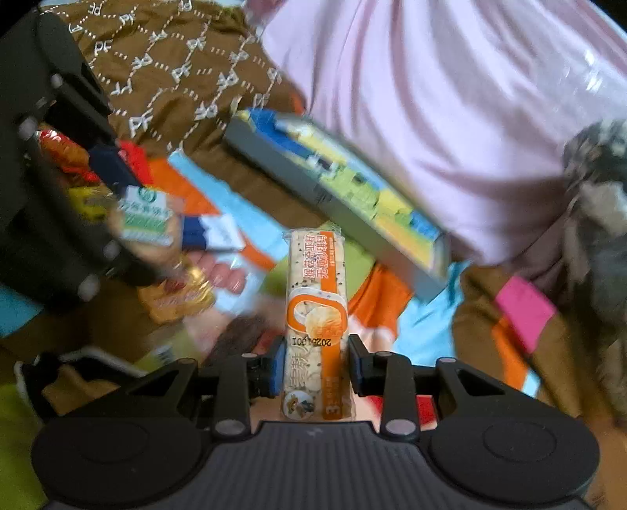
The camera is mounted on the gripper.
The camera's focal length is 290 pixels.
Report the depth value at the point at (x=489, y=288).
The point at (x=489, y=288) has a depth from the camera of 0.347 m.
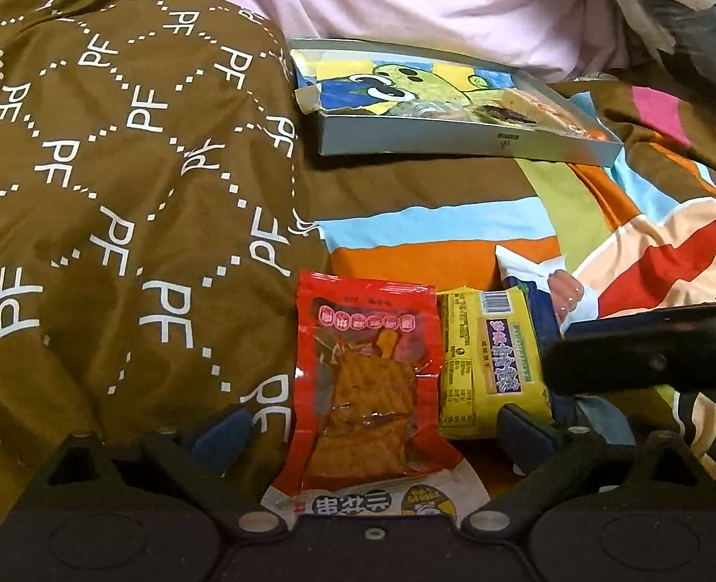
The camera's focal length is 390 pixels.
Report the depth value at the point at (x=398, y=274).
The point at (x=398, y=274) has a depth from the camera of 0.246 m.
